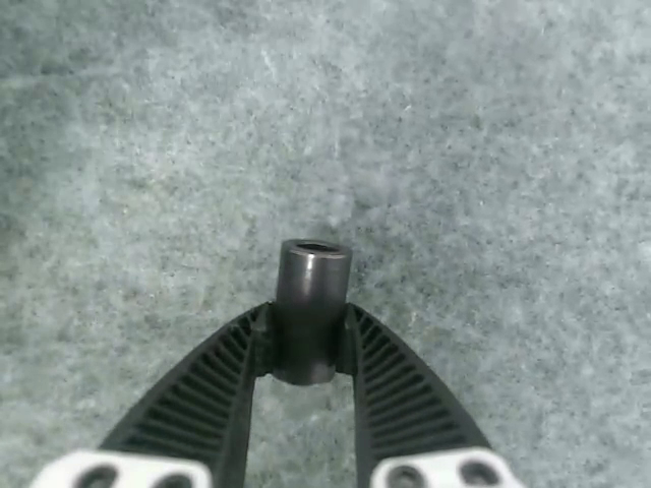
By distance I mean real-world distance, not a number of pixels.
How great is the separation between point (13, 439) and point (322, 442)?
0.305 feet

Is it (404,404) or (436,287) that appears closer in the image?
(404,404)

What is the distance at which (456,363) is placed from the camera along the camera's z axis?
151mm

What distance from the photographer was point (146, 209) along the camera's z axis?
0.148 metres

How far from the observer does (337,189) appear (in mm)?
153

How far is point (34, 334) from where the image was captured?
140 mm

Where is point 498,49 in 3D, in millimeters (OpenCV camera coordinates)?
(58, -69, 163)

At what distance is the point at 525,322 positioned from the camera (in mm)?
155

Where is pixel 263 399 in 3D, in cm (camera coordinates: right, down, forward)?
(-2.2, 4.8, 14.4)

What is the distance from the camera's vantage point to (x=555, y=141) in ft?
0.531

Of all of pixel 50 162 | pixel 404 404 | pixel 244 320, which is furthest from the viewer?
pixel 50 162

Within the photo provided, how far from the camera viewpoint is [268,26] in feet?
0.515

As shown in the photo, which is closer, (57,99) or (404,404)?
(404,404)

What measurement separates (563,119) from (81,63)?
0.540ft

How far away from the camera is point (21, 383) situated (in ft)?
0.454

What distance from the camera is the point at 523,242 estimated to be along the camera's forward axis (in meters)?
0.157

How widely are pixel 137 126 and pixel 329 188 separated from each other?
66 millimetres

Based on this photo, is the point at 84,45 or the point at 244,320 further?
the point at 84,45

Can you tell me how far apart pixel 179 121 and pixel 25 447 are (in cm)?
11.1

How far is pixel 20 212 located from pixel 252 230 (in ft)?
0.236

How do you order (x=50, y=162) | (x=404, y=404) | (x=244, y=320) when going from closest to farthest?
(x=404, y=404) < (x=244, y=320) < (x=50, y=162)

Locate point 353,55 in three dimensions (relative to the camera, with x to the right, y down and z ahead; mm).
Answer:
(6, -65, 158)

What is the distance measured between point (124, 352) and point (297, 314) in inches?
2.40
